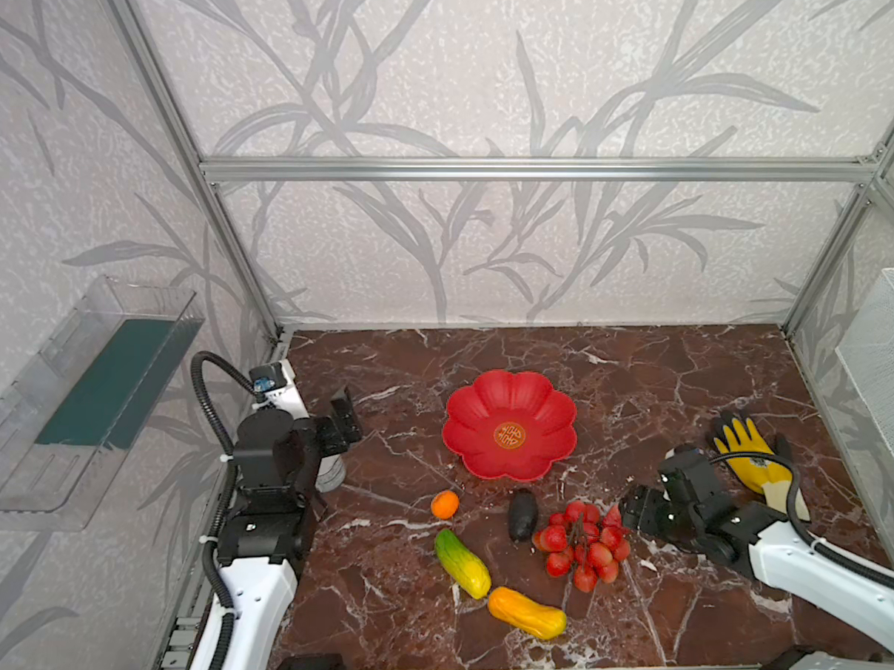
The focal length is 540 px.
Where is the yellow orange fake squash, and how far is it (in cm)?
(545, 620), 80.0 cm
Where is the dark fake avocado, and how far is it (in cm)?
(523, 505), 92.6 cm
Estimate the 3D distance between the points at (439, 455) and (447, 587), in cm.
24.7
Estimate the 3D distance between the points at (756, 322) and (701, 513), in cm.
76.0
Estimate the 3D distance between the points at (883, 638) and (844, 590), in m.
0.046
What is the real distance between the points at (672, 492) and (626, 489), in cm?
27.9
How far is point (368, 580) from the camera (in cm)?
87.8
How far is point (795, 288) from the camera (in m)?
1.205
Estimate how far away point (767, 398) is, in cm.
111.8
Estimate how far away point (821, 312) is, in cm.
118.7
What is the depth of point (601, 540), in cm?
86.3
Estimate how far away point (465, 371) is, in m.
1.162
